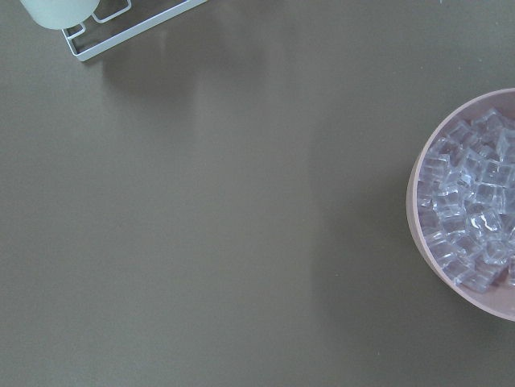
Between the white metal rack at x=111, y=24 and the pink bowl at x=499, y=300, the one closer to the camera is the pink bowl.
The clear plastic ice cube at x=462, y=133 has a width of 19 millimetres.
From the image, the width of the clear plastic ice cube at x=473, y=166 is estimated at 19 millimetres.
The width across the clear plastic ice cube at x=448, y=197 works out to 27 millimetres.
